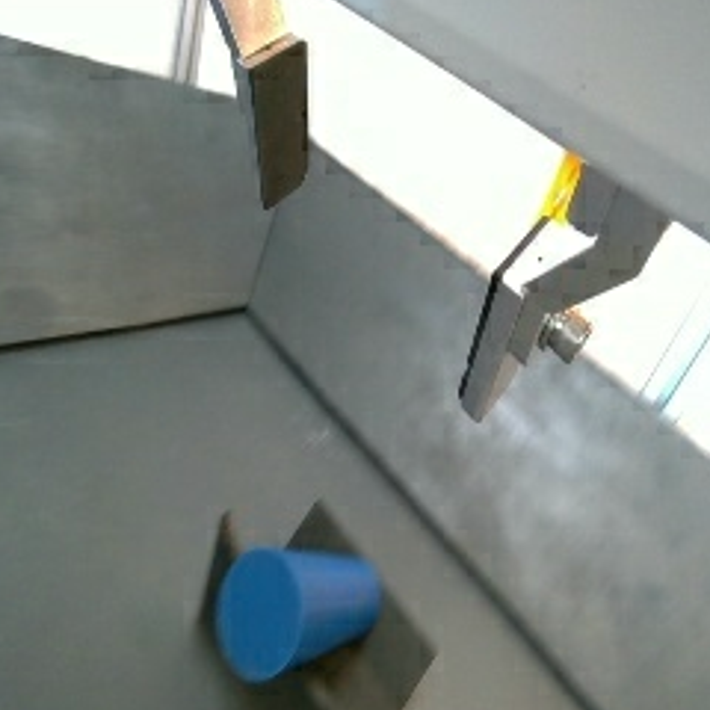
Q: What's the depth to the spot at [318, 155] (cm)?
A: Around 65.0 cm.
Q: Is distance camera to the spot at [326, 389] smaller than 22 cm?
A: No.
Q: How distant is the spot at [229, 267] from the spot at [415, 584] (cm)?
A: Roughly 35.0 cm in a straight line.
Q: Can you tell how far the spot at [229, 267] is from the camera (cm)?
A: Somewhere near 56.4 cm.
Q: Compare the depth of the spot at [181, 619] and the spot at [439, 137]. Which is farther?
A: The spot at [439, 137] sits farther back.
Q: Let me know the depth of the spot at [454, 42]. Measure in cm.
A: The depth is 8.0 cm.
